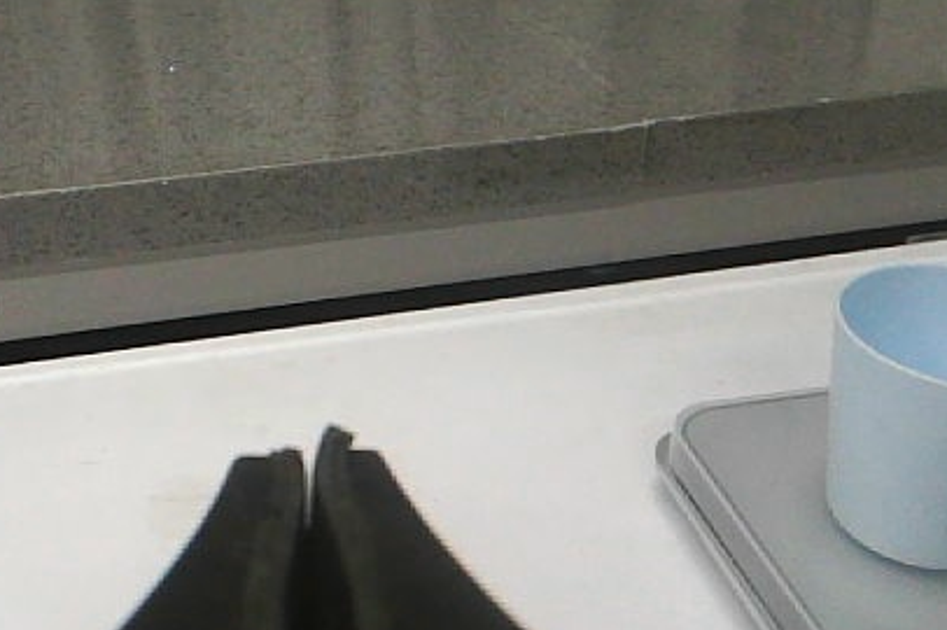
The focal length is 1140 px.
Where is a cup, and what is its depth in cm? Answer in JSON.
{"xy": [938, 402], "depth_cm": 34.7}
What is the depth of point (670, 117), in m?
0.585
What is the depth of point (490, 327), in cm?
59.8
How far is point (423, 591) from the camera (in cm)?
8.7
